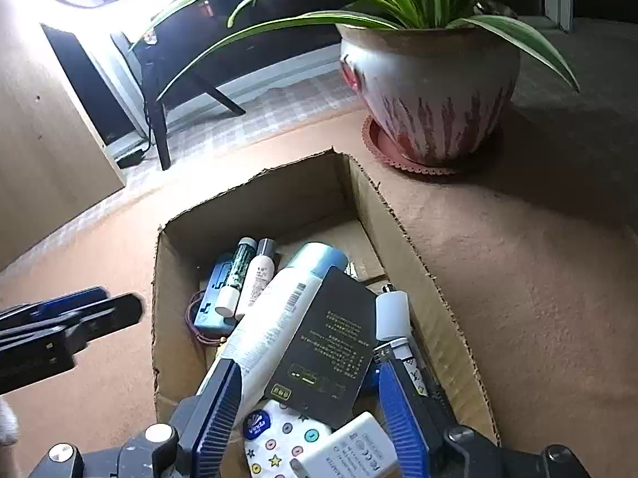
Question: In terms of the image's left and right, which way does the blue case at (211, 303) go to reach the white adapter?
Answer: Right

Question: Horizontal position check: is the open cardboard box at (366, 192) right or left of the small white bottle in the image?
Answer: Right

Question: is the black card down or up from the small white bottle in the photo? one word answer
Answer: Down

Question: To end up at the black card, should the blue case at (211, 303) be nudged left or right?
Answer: Right

